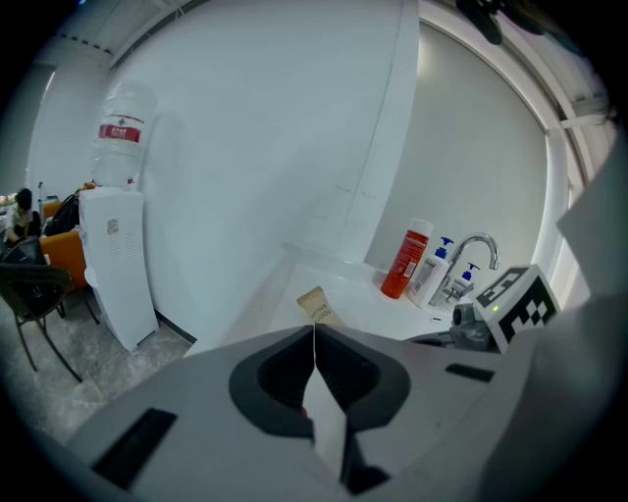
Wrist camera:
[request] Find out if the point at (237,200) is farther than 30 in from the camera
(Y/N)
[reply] N.
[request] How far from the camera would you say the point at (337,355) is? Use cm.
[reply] 7.3
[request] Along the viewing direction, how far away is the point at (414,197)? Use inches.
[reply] 20.3
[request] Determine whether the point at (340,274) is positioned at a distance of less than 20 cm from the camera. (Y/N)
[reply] N.
